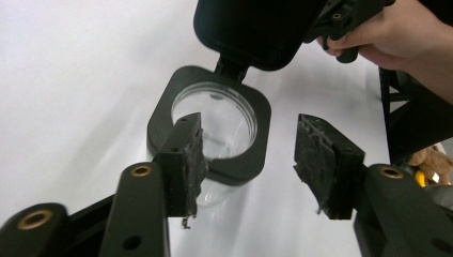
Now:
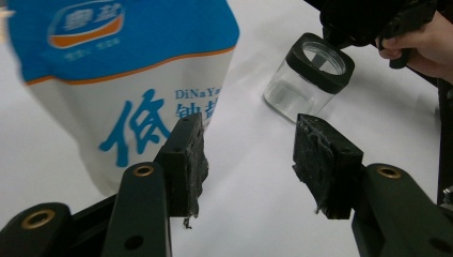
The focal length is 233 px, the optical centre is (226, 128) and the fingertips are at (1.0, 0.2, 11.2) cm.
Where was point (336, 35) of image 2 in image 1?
[233, 58]
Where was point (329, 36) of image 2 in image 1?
[221, 62]
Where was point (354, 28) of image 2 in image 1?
[260, 41]
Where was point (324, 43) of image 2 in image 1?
[218, 75]
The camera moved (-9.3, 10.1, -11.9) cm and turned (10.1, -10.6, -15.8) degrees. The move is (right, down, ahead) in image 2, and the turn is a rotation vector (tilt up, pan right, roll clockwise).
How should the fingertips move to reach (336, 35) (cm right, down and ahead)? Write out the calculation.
In image 1: (233, 58)
Lens distortion: small
Corrected for the turn = (233, 58) rotated by (-10.1, 10.6, 15.8) degrees = (289, 110)
Shift in y = 110 - 35 = 75 px
Pixels from centre = 110 - 128 = -18 px
Depth = (focal length * move down - pixels from centre * move ahead) / shift = (233 * 10.1 - (-18) * (-11.9)) / 75 = (2353.3 - 214.2) / 75 = 2139.1 / 75 = 28.5 cm
Right of the camera = (x - centre x) * depth / focal length = (336 - 226) * 28.5 / 233 = 13.5 cm
Down from the camera = (y - centre y) * depth / focal length = (35 - 128) * 28.5 / 233 = -11.4 cm
From the fingertips = (right, down, depth) - fingertips = (13.5, -11.4, 28.5) - (1.0, 0.2, 11.2) = (12.5, -11.6, 17.3) cm
Between the fingers? no
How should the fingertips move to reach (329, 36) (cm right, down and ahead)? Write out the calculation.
In image 1: (221, 62)
Lens distortion: small
Corrected for the turn = (221, 62) rotated by (-10.1, 10.6, 15.8) degrees = (276, 110)
Shift in y = 110 - 36 = 74 px
Pixels from centre = 110 - 128 = -18 px
Depth = (focal length * move down - pixels from centre * move ahead) / shift = (233 * 10.1 - (-18) * (-11.9)) / 74 = (2353.3 - 214.2) / 74 = 2139.1 / 74 = 28.9 cm
Right of the camera: about 12.9 cm
Down from the camera: about -11.5 cm
From the fingertips = (right, down, depth) - fingertips = (12.9, -11.5, 28.9) - (1.0, 0.2, 11.2) = (11.9, -11.7, 17.7) cm
Between the fingers? no
